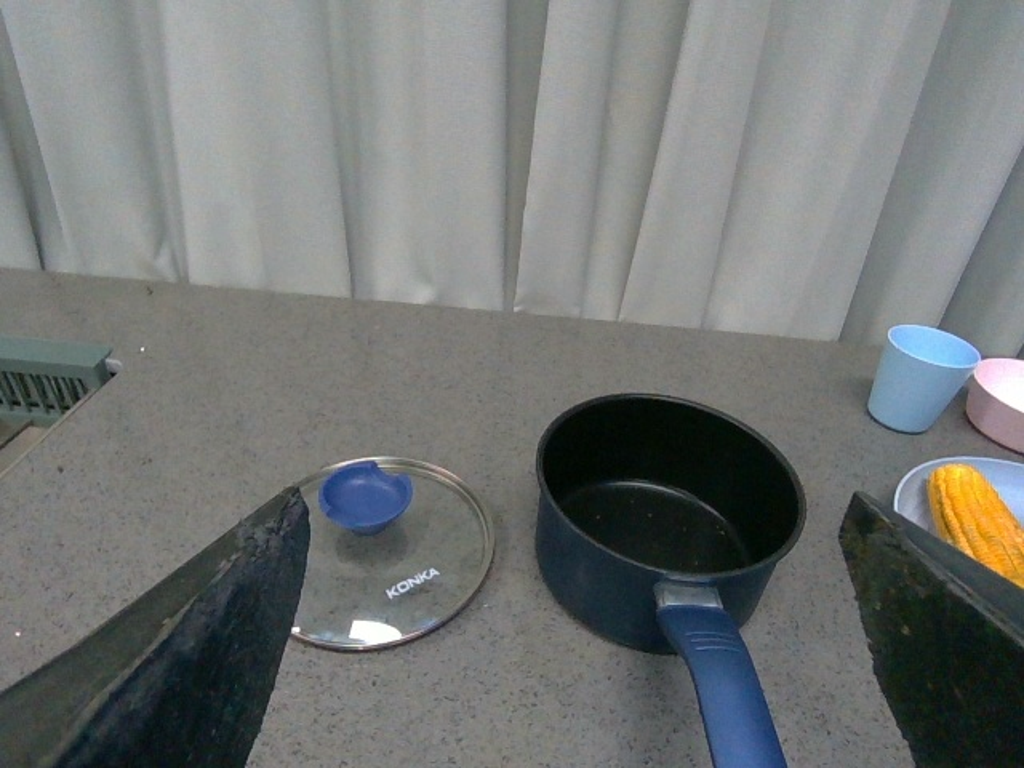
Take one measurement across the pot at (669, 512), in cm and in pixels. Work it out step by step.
Physical size ≈ 13.4 cm
Edge pixels: (541, 569), (764, 587)
Size in pixels = √((764 - 541)² + (587 - 569)²) = 224 px
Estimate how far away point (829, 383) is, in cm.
67.0
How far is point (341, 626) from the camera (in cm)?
38.8
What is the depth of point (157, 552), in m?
0.431
